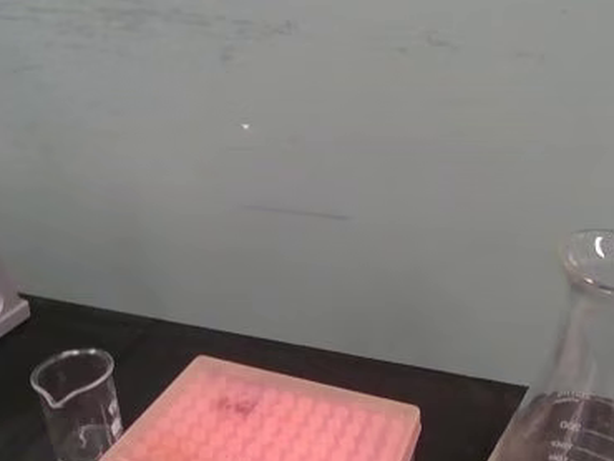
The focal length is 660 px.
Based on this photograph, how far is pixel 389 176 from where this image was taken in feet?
2.093

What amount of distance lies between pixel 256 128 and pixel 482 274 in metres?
0.269

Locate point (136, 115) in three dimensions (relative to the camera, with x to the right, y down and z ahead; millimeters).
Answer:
(-179, -121, 709)

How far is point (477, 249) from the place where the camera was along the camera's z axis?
63.6 cm

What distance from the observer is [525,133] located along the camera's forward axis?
575 mm

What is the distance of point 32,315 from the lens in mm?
462

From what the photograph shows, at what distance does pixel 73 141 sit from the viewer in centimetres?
75.1

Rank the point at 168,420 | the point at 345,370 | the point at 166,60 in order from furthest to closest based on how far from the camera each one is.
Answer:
1. the point at 166,60
2. the point at 345,370
3. the point at 168,420

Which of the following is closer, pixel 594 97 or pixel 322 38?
pixel 594 97

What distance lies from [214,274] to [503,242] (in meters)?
0.330

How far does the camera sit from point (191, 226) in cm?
74.5

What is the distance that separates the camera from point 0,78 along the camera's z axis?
74.8 cm

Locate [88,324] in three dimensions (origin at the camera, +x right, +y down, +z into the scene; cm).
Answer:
(-15.0, 6.5, 45.3)

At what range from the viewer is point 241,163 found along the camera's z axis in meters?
0.690

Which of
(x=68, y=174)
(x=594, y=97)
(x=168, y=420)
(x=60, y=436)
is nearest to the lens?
(x=168, y=420)

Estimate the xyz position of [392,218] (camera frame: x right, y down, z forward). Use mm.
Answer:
(86, -12, 655)

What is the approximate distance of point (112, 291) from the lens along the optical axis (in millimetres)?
832

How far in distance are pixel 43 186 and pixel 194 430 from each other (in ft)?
1.945

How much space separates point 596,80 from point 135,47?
0.438m

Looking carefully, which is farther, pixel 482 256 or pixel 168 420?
pixel 482 256

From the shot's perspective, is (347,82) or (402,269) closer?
(347,82)

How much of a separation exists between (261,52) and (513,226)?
11.43 inches

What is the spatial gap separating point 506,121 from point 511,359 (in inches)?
10.03
